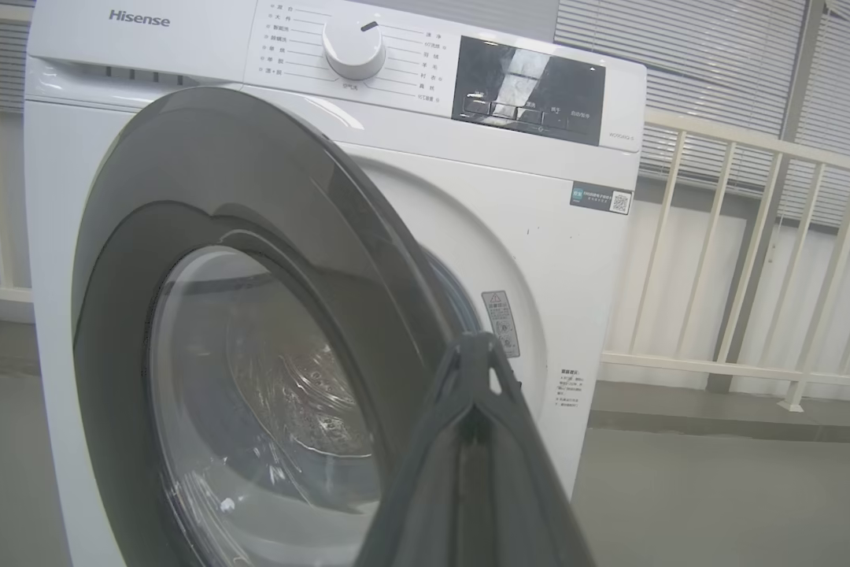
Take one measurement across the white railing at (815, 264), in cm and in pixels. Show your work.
True size ≈ 89.5 cm
Edge pixels: (784, 407), (840, 155)
Size in the image = √((840 − 784)² + (407 − 155)²) = 258 px
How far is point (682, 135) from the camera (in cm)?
111.2
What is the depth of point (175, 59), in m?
0.326
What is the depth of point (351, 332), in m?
0.166
